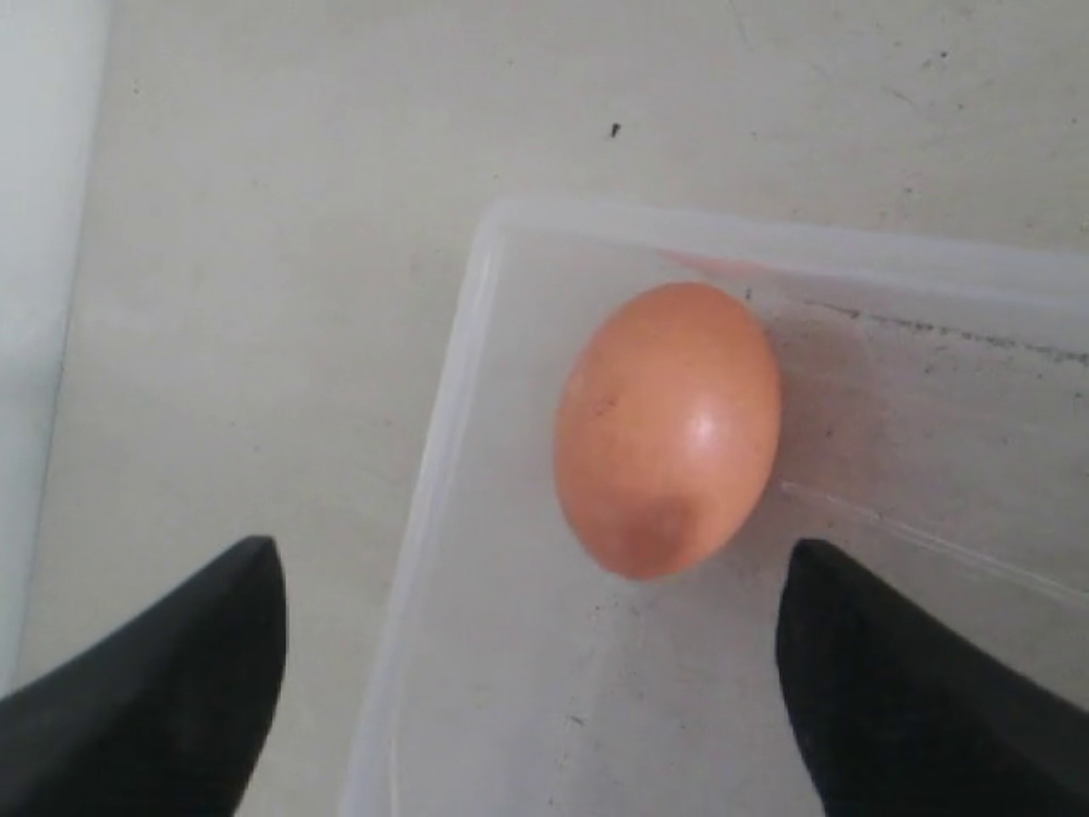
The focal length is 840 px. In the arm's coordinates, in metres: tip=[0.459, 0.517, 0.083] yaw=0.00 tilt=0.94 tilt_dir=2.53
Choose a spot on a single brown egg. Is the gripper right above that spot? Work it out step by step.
Single brown egg: pixel (667, 428)
Where the gripper would land: (703, 579)
Error right in the picture ≈ 0.002 m
Error up in the picture ≈ 0.025 m
Picture right, in the arm's axes = (cos(yaw), sin(yaw)) = (cos(0.00), sin(0.00)) = (1.000, 0.000)
Picture up, in the arm's axes = (-sin(yaw), cos(yaw)) = (0.000, 1.000)
Move = error right * picture right + error up * picture up = 0.002 * (1.000, 0.000) + 0.025 * (0.000, 1.000) = (0.002, 0.025) m
New position = tip + move = (0.459, 0.517) + (0.002, 0.025) = (0.461, 0.542) m
Length of the move = sqrt(0.002^2 + 0.025^2) = 0.025 m
Lined up (within 0.02 m)? 0.025 >= 0.02, so no
